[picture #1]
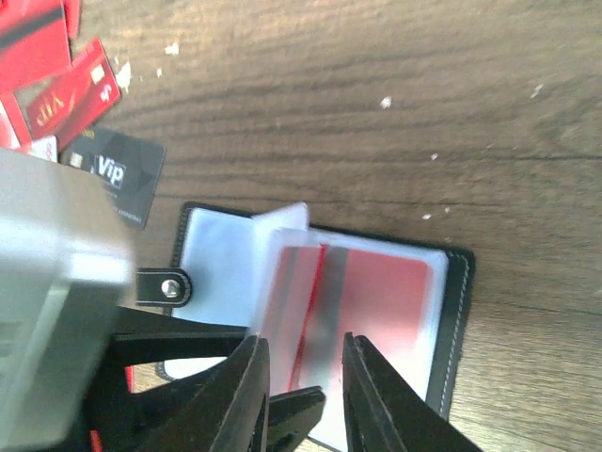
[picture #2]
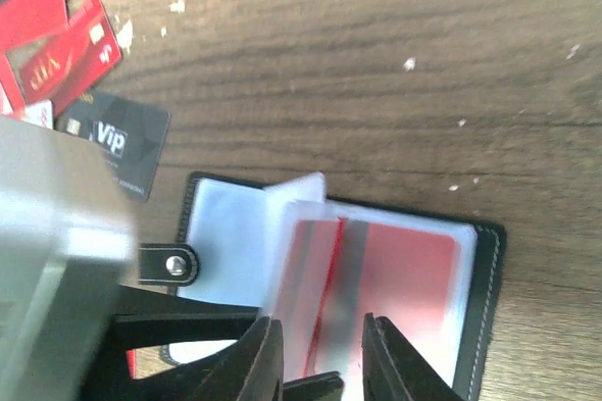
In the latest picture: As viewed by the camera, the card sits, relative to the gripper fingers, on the left.
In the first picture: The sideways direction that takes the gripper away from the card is right.
